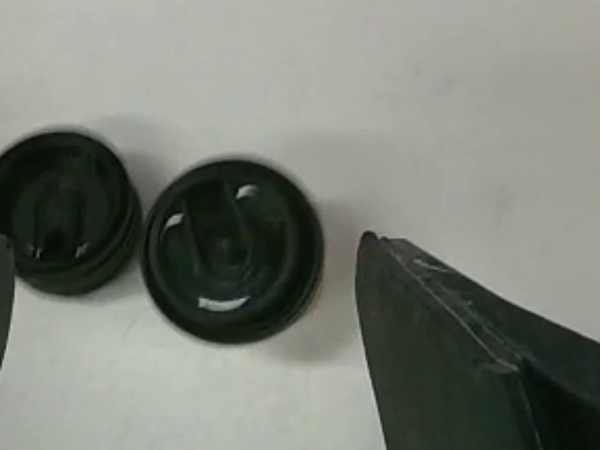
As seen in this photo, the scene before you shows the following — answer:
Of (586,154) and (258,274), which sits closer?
(258,274)

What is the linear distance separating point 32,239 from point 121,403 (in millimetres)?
108

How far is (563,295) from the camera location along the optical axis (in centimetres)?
44.4

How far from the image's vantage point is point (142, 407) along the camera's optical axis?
1.562ft

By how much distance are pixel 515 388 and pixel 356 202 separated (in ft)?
1.285

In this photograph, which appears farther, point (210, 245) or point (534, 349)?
point (210, 245)

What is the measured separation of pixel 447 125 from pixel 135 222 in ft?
0.605

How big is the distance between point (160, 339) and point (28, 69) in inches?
8.16

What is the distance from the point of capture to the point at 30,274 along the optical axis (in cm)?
43.9

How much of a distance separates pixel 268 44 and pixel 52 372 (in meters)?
0.239

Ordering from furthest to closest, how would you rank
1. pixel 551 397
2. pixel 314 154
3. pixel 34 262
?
pixel 314 154 > pixel 34 262 > pixel 551 397

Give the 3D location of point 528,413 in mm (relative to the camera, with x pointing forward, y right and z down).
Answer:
(81, 20, 17)

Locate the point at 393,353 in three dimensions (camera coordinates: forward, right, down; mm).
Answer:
(96, 10, 14)

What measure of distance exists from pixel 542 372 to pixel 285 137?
41.3cm

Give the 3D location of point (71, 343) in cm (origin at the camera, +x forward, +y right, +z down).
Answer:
(49.1, -13.8, 7.1)

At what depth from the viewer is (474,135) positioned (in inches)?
18.44

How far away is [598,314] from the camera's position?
17.35 inches

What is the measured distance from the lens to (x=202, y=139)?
500 millimetres

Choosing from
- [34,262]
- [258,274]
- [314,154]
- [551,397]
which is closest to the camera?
[551,397]

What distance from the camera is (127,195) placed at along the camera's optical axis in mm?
448

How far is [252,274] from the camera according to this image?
1.226ft

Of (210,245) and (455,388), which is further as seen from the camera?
(210,245)

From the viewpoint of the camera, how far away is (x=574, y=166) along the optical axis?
45.5 centimetres
